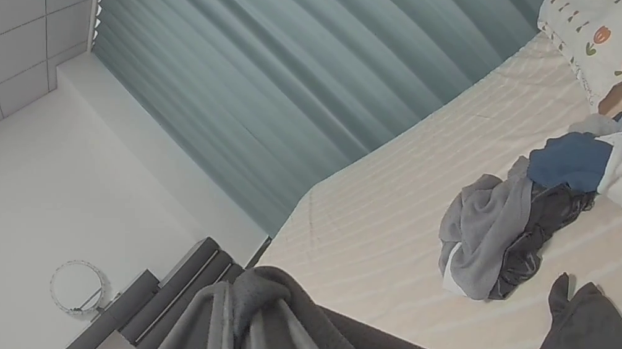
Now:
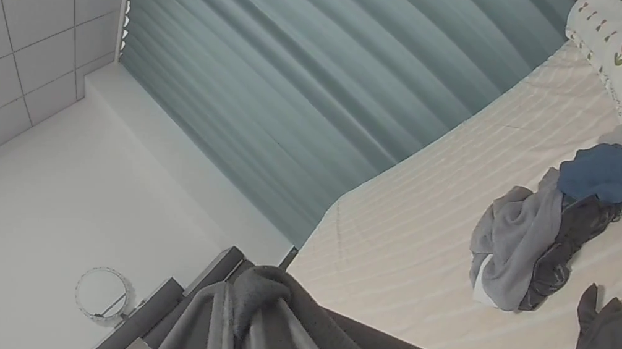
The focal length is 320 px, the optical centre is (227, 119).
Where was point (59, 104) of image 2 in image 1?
[31, 95]
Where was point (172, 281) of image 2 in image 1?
[147, 273]
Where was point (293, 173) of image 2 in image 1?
[266, 164]
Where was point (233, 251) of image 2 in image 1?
[208, 242]
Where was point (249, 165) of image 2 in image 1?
[223, 155]
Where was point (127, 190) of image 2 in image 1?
[101, 182]
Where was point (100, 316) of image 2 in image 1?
[77, 310]
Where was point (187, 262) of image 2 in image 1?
[162, 254]
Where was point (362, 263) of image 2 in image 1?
[332, 252]
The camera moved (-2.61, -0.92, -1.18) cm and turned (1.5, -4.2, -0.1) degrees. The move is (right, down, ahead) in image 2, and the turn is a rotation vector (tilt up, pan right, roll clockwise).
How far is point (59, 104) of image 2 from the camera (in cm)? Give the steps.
In image 1: (31, 95)
Lens distortion: too large to triangulate
Depth by eye ≈ 331.8 cm
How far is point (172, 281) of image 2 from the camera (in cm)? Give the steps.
In image 1: (147, 273)
Lens distortion: too large to triangulate
Depth by eye ≈ 258.8 cm
